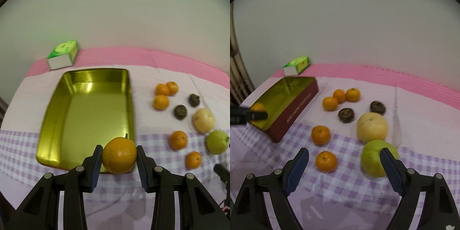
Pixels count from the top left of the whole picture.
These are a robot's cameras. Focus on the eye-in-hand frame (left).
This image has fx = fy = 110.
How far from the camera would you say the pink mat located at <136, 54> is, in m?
0.386m
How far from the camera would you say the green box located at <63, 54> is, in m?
0.306m
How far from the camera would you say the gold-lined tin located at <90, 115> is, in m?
0.244m
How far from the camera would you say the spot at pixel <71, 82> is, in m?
0.293m
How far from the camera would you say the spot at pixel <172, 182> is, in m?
0.057m
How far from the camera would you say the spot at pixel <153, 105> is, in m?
0.250m
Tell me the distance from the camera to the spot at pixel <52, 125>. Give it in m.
0.216m
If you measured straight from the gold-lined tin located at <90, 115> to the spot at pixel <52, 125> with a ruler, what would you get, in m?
0.091m
